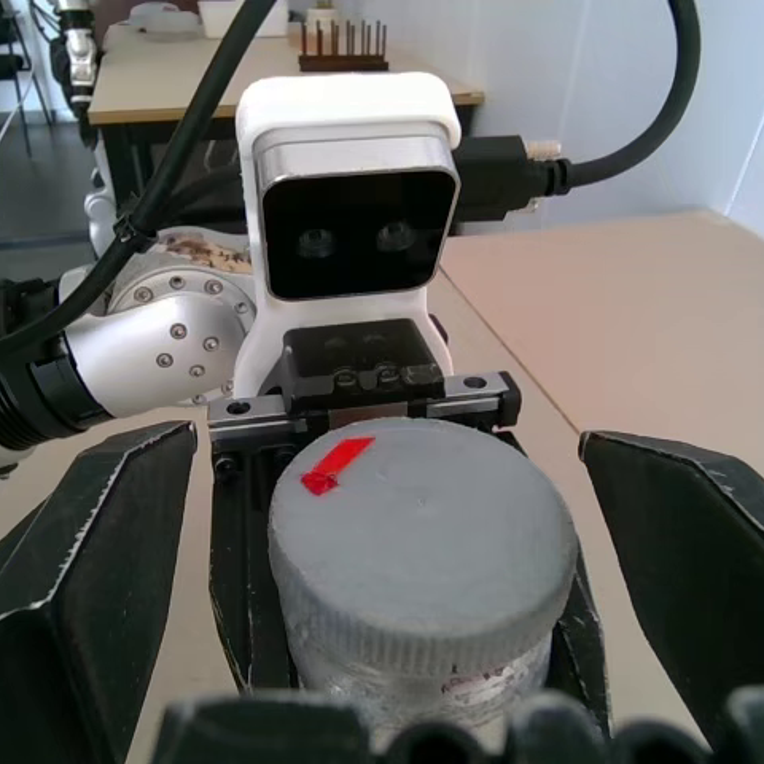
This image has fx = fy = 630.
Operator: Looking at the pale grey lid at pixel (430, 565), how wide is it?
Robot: 0.044 metres.
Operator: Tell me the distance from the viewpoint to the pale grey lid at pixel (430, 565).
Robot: 0.085 metres.
